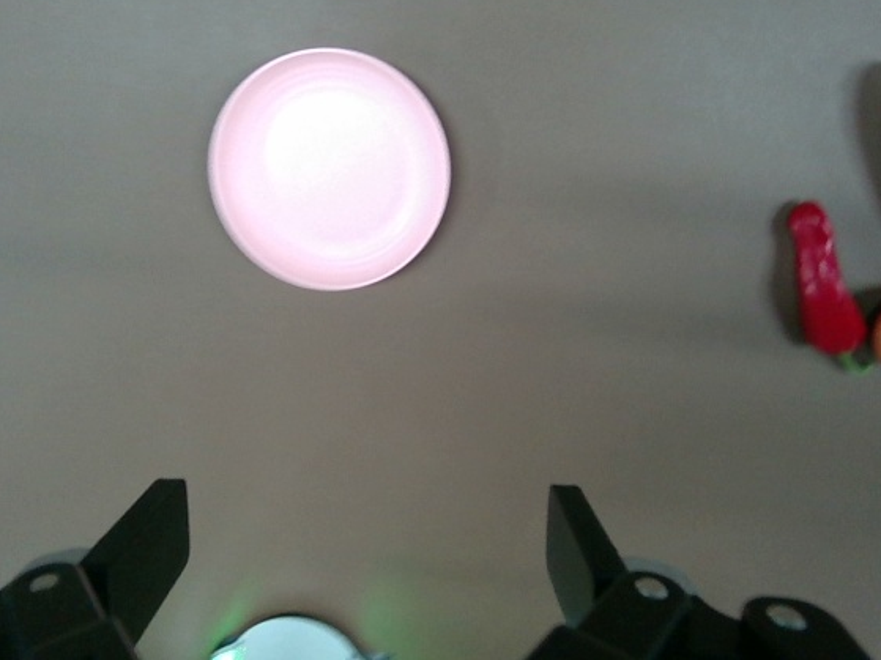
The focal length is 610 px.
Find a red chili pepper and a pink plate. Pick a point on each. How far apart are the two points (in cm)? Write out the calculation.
Red chili pepper: pixel (834, 325), depth ~ 50.4 cm
Pink plate: pixel (330, 164), depth ~ 51.6 cm
Offset in the image plane ~ 44.2 cm
Depth offset = 51.6 - 50.4 = 1.2 cm
Straight-line distance = sqrt(offset in the image plane**2 + depth offset**2) = sqrt(44.2**2 + 1.2**2) = 44.2 cm
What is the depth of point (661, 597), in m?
0.102
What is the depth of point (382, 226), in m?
0.527
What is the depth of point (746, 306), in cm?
53.7
